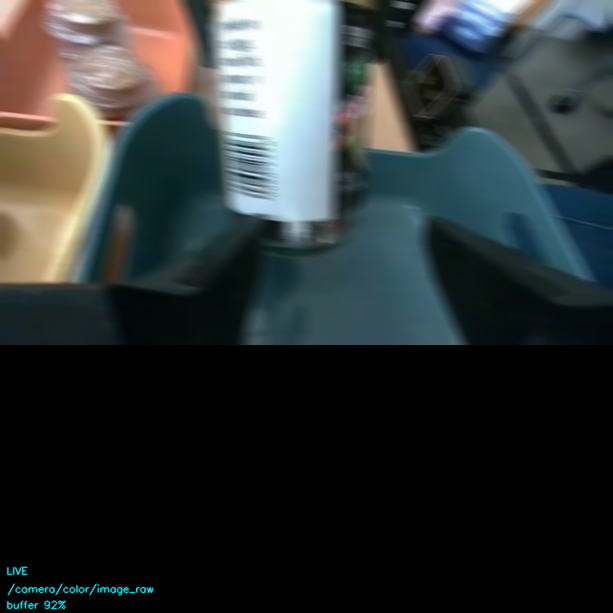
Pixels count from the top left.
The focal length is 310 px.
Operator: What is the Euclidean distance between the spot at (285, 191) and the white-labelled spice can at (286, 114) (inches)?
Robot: 1.0
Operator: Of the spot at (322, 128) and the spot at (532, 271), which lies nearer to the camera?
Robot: spot at (532, 271)
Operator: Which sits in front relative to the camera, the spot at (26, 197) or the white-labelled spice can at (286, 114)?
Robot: white-labelled spice can at (286, 114)
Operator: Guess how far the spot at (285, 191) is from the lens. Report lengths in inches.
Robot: 3.9
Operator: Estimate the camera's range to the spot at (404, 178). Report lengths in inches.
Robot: 8.5
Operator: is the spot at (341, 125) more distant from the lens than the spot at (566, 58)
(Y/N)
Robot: N
